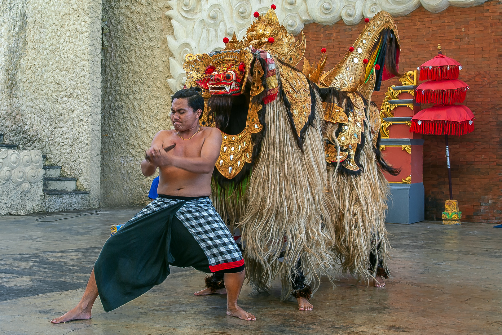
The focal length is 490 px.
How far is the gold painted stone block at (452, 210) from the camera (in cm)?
680.5
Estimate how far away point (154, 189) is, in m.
4.320
